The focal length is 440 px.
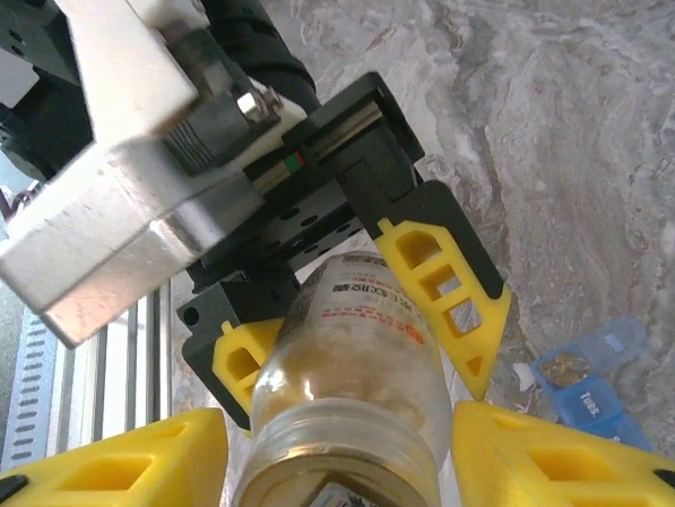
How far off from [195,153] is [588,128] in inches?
18.39

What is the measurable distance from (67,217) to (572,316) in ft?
1.244

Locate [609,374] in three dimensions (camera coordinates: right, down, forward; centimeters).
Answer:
(21.2, 9.4, 34.1)

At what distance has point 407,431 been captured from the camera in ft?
0.295

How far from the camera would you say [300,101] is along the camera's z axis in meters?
0.155

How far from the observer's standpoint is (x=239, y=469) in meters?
0.343

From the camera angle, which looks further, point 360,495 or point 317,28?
point 317,28

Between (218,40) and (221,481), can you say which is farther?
(218,40)

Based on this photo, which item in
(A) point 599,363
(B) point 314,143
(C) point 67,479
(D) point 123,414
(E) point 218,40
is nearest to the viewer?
(C) point 67,479

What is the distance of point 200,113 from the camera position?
0.251 ft

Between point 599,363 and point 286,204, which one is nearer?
point 286,204

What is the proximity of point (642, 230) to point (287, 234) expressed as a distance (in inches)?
14.61

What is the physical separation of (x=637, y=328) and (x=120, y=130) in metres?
0.399

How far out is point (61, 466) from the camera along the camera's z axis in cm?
6.6

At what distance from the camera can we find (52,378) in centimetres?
39.6

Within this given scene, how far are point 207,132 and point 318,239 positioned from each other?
9.8cm

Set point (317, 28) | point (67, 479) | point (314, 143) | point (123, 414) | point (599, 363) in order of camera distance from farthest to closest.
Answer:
point (317, 28), point (123, 414), point (599, 363), point (314, 143), point (67, 479)

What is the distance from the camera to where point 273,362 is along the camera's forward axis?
113mm

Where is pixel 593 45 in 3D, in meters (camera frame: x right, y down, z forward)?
(0.280, -0.228, 0.485)

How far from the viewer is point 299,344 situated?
4.43 inches

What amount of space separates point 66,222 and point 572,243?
405mm

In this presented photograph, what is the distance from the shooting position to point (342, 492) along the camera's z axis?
0.254 ft

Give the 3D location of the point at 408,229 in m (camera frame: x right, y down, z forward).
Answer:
(0.020, -0.007, 0.124)
